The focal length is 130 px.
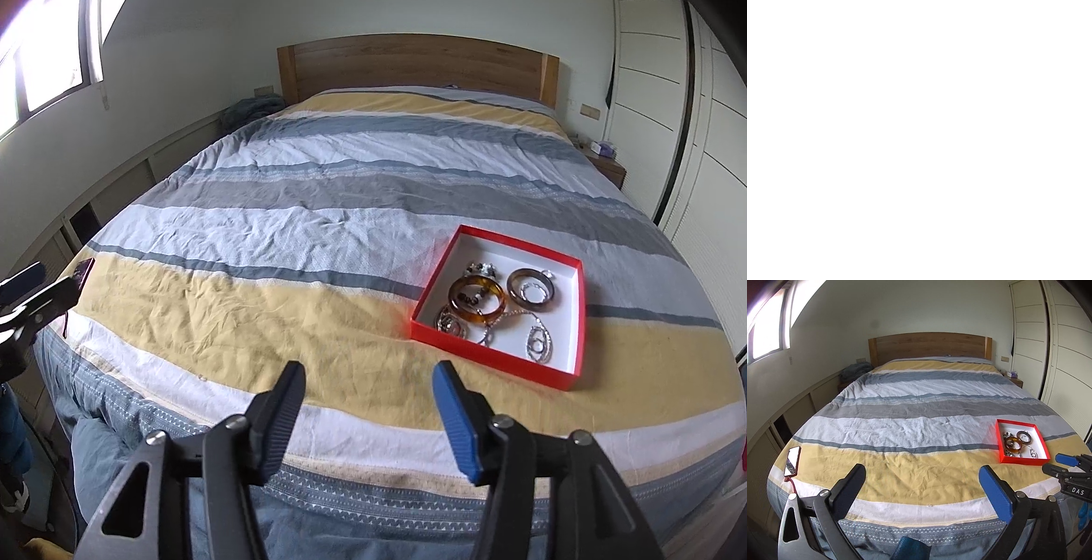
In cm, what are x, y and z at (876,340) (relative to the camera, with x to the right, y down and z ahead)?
(-67.8, -126.7, 157.4)

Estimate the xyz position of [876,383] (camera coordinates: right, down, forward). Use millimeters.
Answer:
(-411, -387, 1088)

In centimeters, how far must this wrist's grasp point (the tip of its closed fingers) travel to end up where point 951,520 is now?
20.8

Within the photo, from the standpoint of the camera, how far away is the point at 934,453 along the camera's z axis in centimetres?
40.6

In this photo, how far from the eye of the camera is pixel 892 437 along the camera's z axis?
0.473m

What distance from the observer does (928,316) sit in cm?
140.6

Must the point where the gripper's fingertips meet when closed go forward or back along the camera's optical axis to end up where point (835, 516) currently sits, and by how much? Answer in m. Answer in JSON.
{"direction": "back", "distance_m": 0.079}

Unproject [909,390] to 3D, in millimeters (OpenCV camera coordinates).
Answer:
(-85, -245, 865)

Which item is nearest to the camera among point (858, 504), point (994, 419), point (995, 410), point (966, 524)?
point (966, 524)

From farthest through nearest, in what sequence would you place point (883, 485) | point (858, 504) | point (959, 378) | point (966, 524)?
point (959, 378) → point (883, 485) → point (858, 504) → point (966, 524)

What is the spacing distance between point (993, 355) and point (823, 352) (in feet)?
8.170

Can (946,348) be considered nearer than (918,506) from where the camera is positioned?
No

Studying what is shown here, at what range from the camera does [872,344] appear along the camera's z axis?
1588 mm

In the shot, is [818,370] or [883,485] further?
[818,370]

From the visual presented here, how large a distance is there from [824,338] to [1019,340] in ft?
9.330

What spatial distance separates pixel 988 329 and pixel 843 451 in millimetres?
2330

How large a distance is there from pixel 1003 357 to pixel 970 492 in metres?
2.327

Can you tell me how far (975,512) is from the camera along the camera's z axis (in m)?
0.239

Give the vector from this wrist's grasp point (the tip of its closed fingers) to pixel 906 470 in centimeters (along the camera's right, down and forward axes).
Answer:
(-4.4, 8.7, 22.5)

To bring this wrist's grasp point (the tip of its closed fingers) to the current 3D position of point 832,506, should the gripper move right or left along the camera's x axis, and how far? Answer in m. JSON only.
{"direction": "left", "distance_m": 0.052}

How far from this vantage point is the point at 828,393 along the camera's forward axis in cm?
140.0

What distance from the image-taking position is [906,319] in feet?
4.679

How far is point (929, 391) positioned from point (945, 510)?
0.711m

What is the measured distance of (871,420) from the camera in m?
0.568

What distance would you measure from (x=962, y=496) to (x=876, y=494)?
21.4 centimetres

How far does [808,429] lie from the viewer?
490 millimetres

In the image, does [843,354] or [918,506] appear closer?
[918,506]
